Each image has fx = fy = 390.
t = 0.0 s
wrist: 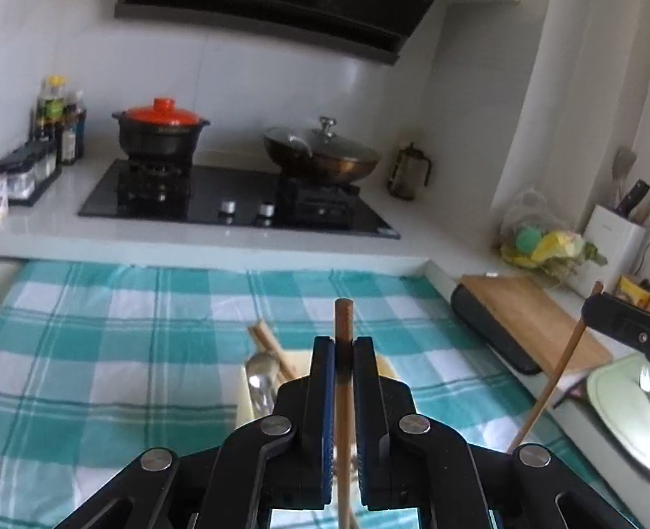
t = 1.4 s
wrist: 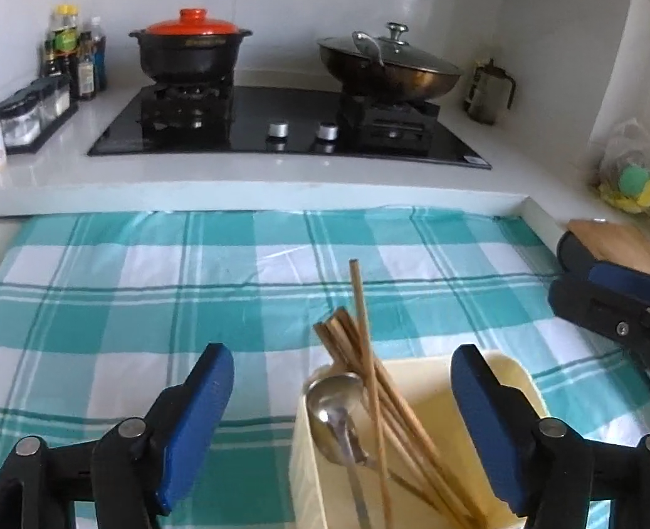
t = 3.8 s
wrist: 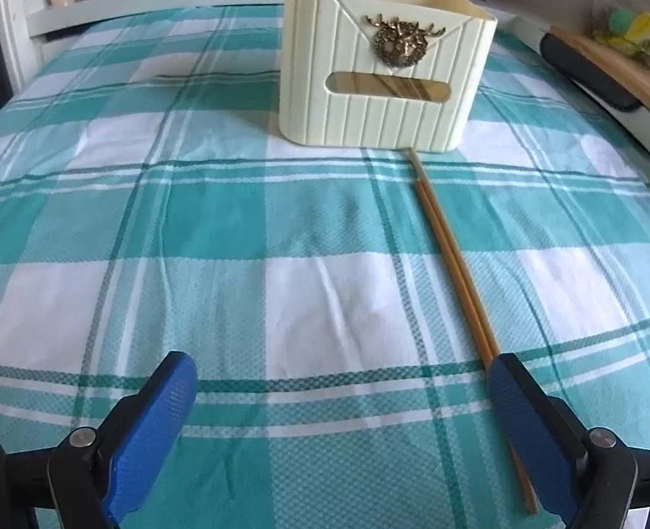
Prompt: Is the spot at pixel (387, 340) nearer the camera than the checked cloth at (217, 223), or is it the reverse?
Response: The spot at pixel (387, 340).

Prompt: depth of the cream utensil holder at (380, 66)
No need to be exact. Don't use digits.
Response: Twenty-five centimetres.

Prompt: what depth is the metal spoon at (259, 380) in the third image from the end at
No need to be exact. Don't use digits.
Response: Thirty-six centimetres.

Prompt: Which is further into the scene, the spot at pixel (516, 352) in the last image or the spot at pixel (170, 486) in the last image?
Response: The spot at pixel (516, 352) in the last image.

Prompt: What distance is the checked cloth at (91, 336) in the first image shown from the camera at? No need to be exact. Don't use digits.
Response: Forty-nine centimetres.

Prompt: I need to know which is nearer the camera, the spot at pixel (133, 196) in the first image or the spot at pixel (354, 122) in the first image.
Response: The spot at pixel (133, 196) in the first image.

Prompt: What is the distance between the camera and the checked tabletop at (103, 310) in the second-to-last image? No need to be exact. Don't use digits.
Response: Thirty-eight centimetres.

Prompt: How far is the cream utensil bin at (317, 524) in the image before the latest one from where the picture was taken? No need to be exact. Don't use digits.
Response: Seventeen centimetres.

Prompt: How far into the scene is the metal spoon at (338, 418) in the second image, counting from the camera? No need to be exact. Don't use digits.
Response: Twenty-two centimetres.

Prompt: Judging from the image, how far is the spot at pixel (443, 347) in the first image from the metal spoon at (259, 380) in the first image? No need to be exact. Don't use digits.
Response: Forty-one centimetres.

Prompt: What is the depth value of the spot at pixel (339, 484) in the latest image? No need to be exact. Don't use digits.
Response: Fourteen centimetres.

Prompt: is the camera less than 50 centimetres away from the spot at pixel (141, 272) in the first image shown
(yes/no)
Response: No.

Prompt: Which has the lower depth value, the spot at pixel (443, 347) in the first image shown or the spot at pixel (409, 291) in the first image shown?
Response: The spot at pixel (443, 347) in the first image shown.

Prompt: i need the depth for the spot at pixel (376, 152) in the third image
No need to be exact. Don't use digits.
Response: Thirty centimetres.

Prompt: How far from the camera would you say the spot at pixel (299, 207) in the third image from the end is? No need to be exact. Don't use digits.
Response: Ninety-five centimetres.

